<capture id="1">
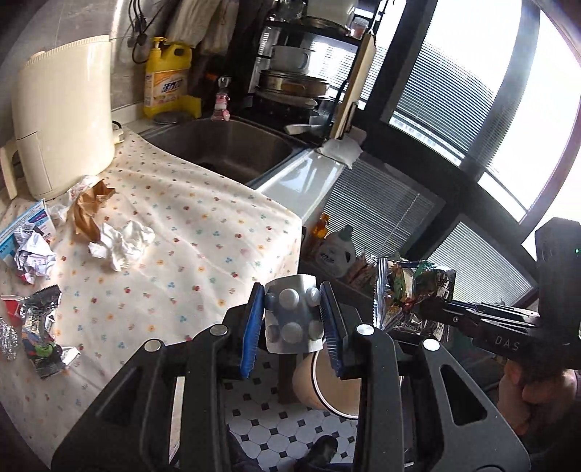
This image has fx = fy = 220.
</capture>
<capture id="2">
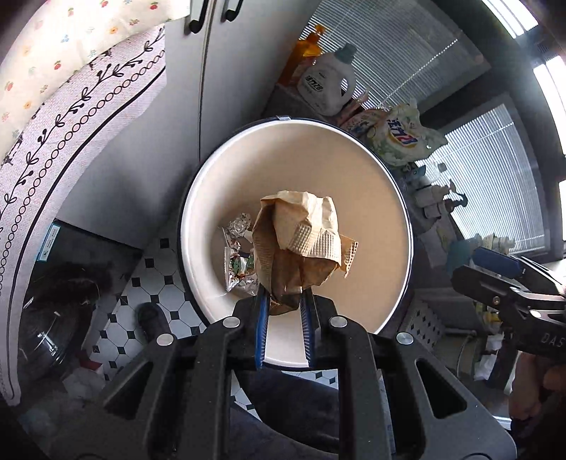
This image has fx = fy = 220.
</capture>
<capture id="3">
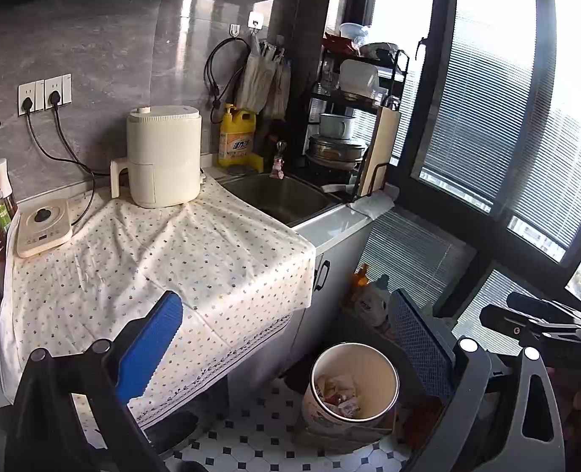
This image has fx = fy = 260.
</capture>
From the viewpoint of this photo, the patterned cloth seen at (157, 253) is 50.8 centimetres away.
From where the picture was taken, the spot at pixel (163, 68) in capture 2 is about 18.9 centimetres away.
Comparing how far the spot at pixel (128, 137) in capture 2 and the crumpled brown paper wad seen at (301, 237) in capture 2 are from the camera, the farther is the spot at pixel (128, 137) in capture 2.
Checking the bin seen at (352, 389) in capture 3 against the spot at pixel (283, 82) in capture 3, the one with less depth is the bin seen at (352, 389) in capture 3.
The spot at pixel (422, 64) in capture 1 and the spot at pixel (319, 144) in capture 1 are 46.7 centimetres apart.
